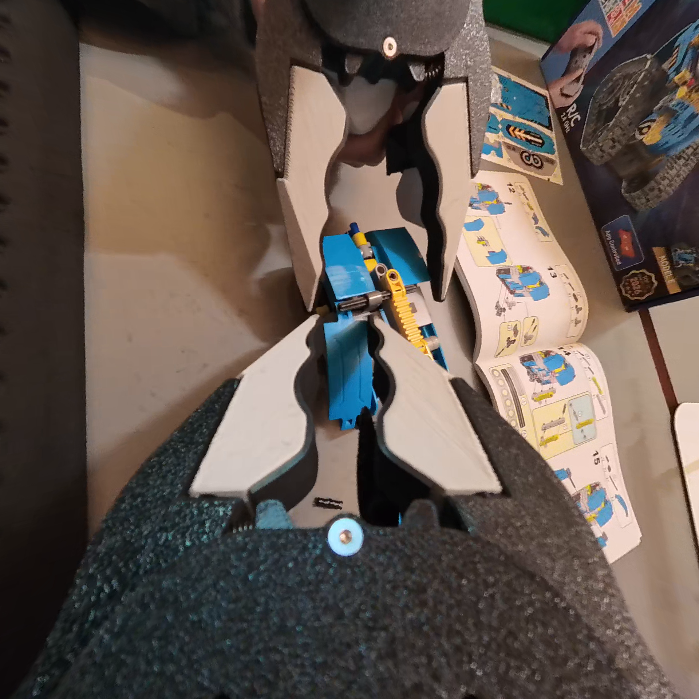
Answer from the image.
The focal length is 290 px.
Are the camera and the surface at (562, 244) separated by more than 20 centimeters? Yes.
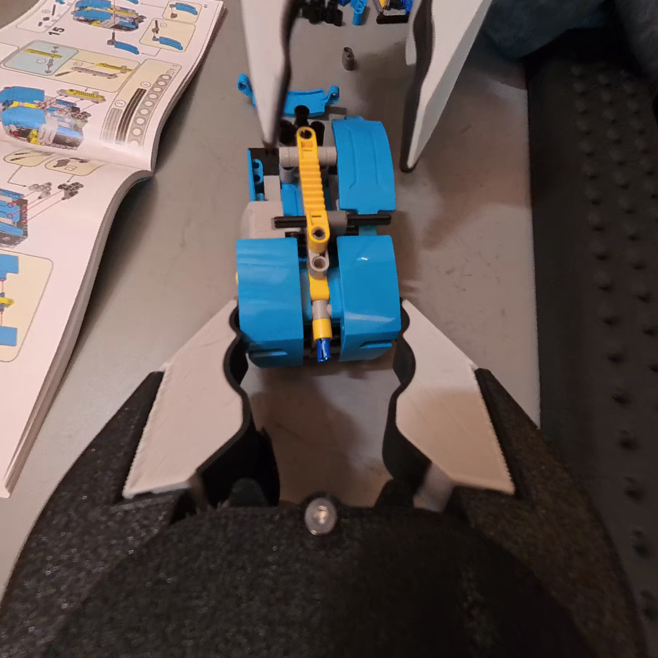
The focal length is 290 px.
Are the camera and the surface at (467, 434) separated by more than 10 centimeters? No.
